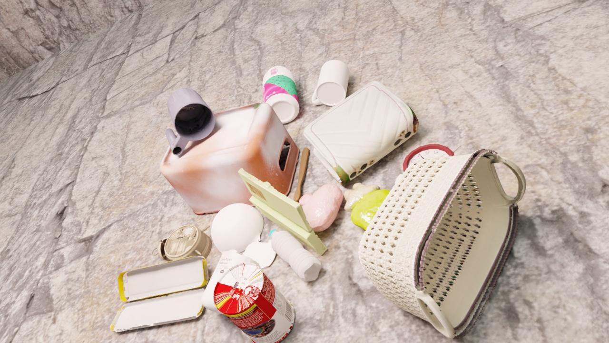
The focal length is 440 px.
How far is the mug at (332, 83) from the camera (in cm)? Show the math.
Edges: (340, 60), (326, 105)
Real size across the view ≈ 11.8 cm
Size in the image = sqrt((340 - 326)^2 + (105 - 60)^2) = 47 px
Distance = focal length * real size / size in the image = 440 * 11.8 / 47 = 110.5 cm
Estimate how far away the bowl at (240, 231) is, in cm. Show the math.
Edges: (211, 227), (263, 227)
Real size across the view ≈ 10.7 cm
Size in the image = 263 - 211 = 52 px
Distance = focal length * real size / size in the image = 440 * 10.7 / 52 = 90.5 cm
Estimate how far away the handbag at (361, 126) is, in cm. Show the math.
Edges: (319, 160), (402, 100)
Real size across the view ≈ 21.0 cm
Size in the image = sqrt((402 - 319)^2 + (160 - 100)^2) = 102 px
Distance = focal length * real size / size in the image = 440 * 21.0 / 102 = 90.6 cm
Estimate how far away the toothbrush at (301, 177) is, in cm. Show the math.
Edges: (306, 147), (297, 201)
Real size across the view ≈ 11.9 cm
Size in the image = sqrt((306 - 297)^2 + (201 - 147)^2) = 55 px
Distance = focal length * real size / size in the image = 440 * 11.9 / 55 = 95.2 cm
